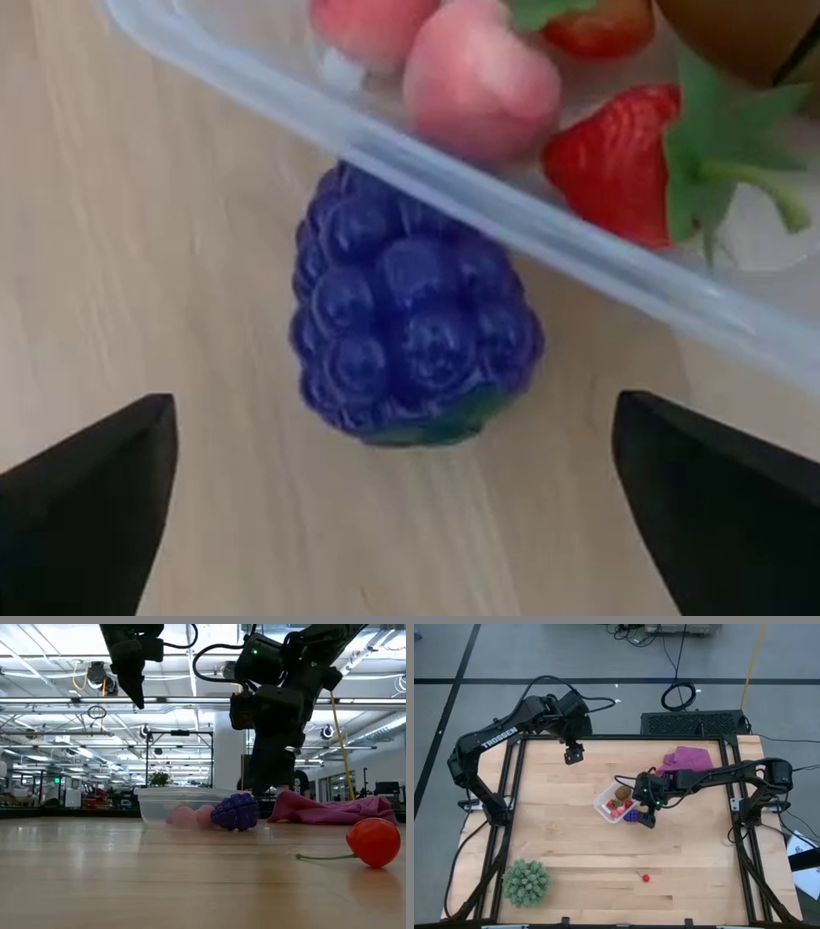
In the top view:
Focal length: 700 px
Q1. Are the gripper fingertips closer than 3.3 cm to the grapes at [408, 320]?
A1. Yes

